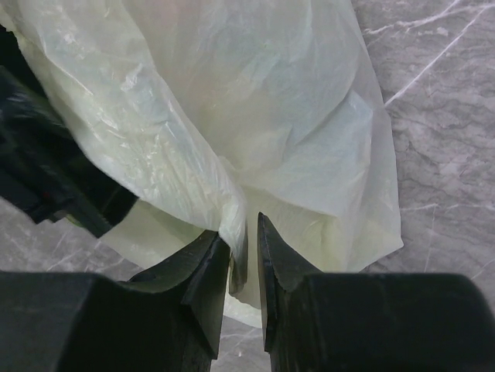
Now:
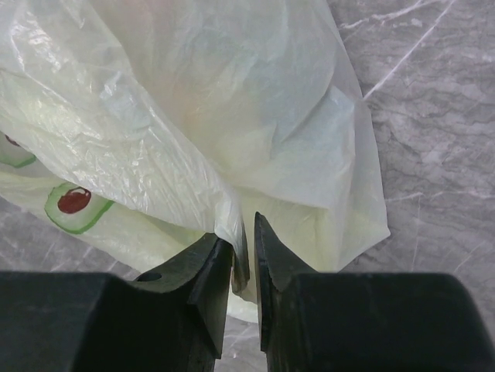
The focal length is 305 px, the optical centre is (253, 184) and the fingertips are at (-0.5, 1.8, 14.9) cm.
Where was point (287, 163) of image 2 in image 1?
[299, 167]
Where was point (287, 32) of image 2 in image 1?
[310, 34]
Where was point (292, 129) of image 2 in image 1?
[308, 132]
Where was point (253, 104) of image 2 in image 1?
[272, 106]
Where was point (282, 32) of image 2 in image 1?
[306, 33]
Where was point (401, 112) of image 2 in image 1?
[421, 122]
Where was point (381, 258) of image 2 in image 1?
[392, 267]
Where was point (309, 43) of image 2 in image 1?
[332, 46]
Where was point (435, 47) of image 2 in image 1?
[459, 57]
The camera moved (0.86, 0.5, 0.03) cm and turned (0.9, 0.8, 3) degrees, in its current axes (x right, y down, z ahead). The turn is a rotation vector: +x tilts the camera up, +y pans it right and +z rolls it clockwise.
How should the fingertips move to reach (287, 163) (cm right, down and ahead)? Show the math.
Same point in image 1: (299, 167)
Lens distortion: small
Corrected for the turn = (299, 167) rotated by (-0.9, -0.8, -3) degrees = (294, 170)
Parallax in x = 294 − 287 = 7 px, too small to triangulate
Depth by eye ≈ 23.9 cm
Right of the camera = (x − centre x) × depth ÷ focal length = (287 − 253) × 23.9 ÷ 305 = 2.7 cm
Down from the camera = (y − centre y) × depth ÷ focal length = (163 − 184) × 23.9 ÷ 305 = -1.6 cm
From the fingertips = (right, down, depth) − fingertips = (2.7, -1.6, 23.9) − (-0.5, 1.8, 14.9) = (3.2, -3.4, 9.0) cm
Is that point where the fingertips would close? no
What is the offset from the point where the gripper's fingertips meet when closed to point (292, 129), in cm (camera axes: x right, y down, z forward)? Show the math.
Same point in image 1: (308, 132)
Lens distortion: small
Corrected for the turn = (308, 132) rotated by (-0.9, -0.8, -3) degrees = (301, 134)
Parallax in x = 301 − 292 = 9 px, too small to triangulate
Depth by eye ≈ 24.0 cm
Right of the camera = (x − centre x) × depth ÷ focal length = (292 − 253) × 24.0 ÷ 305 = 3.1 cm
Down from the camera = (y − centre y) × depth ÷ focal length = (129 − 184) × 24.0 ÷ 305 = -4.3 cm
From the fingertips = (right, down, depth) − fingertips = (3.1, -4.3, 24.0) − (-0.5, 1.8, 14.9) = (3.6, -6.1, 9.1) cm
Is that point where the fingertips would close? no
